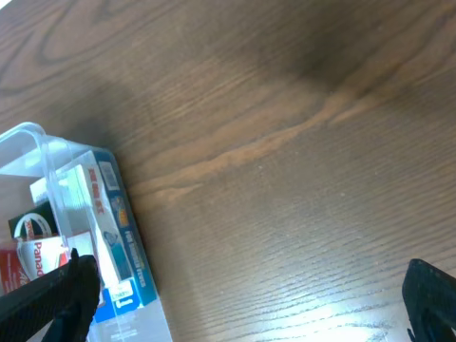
Query: gap between jaw tips and the container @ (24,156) (cm)? A rough figure will do. Digits only.
Result: 31
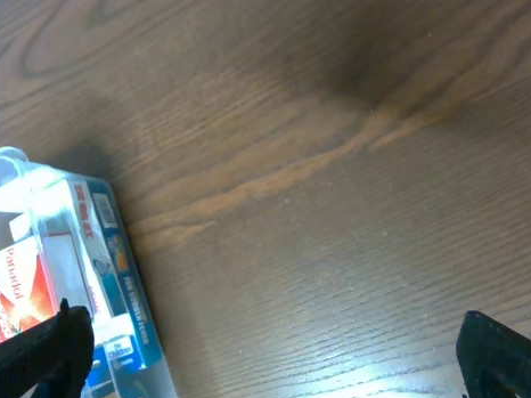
Query: gap between jaw tips and the container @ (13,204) (cm)? A rough figure will do. Digits only.
Result: 33
